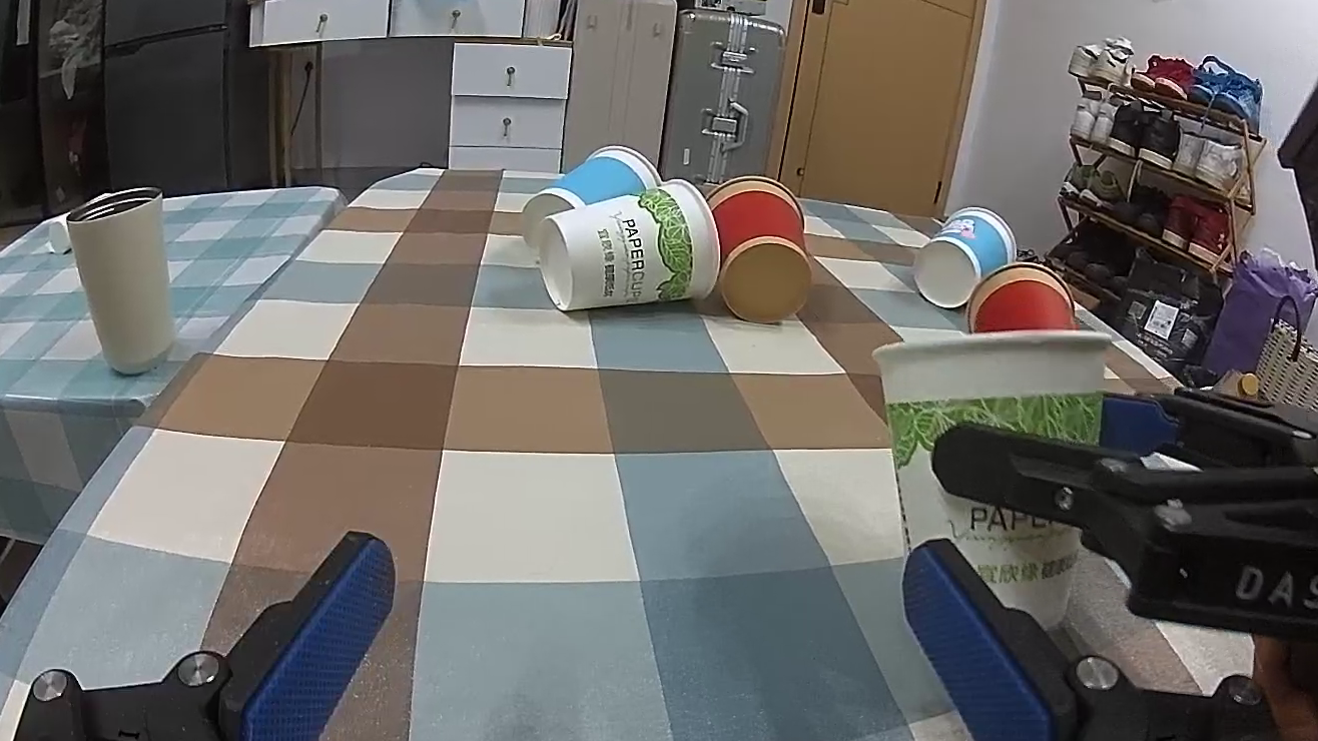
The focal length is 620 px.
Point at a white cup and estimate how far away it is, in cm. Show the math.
Location: (643, 248)
Endpoints: (544, 279), (716, 230)
Apparent size = sqrt((716 - 544)**2 + (279 - 230)**2) = 179 px
Actual size ~ 11.2 cm
Depth = focal length * actual size / apparent size = 620 * 11.2 / 179 = 38.8 cm
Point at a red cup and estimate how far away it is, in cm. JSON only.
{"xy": [1022, 298], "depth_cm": 34.3}
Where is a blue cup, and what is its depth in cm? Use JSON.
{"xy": [971, 244], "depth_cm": 46.4}
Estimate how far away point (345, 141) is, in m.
2.145
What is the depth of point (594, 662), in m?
0.176
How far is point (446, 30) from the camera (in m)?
1.820
